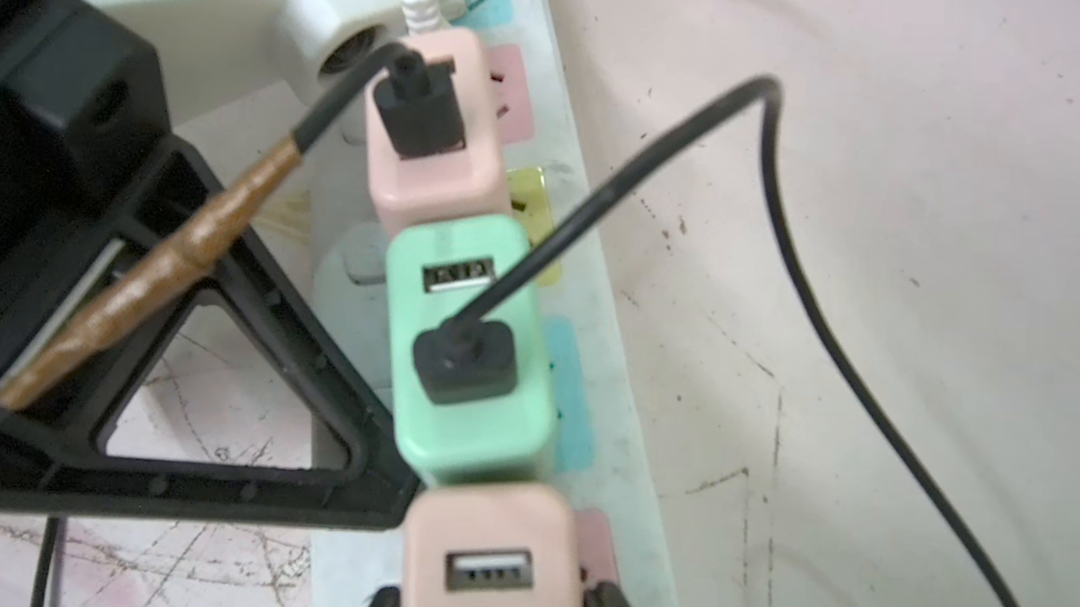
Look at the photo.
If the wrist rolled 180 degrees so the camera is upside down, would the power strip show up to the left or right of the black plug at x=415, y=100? left
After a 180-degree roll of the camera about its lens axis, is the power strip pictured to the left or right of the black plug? left
